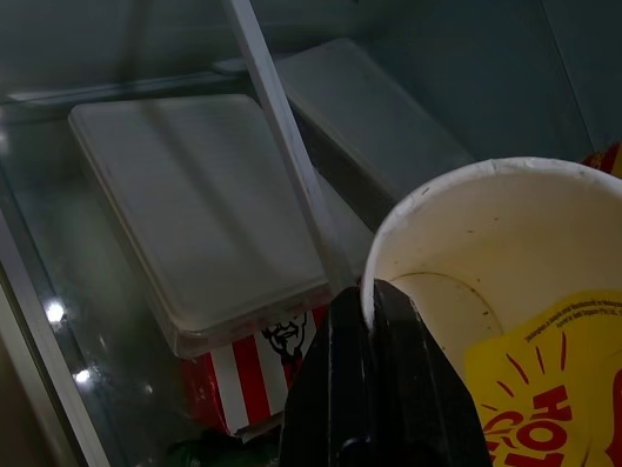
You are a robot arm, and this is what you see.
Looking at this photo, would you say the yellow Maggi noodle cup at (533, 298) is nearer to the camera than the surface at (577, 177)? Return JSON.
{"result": false}
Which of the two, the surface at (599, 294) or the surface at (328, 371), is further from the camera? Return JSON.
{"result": "surface at (599, 294)"}
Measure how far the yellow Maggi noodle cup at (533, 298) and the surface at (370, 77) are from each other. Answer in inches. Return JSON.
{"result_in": 14.3}
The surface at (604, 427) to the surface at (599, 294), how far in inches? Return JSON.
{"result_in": 1.3}
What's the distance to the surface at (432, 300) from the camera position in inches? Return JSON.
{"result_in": 6.0}
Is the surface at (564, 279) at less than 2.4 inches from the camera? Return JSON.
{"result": false}
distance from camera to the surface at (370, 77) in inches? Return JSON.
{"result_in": 18.1}
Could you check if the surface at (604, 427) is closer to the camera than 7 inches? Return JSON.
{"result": true}
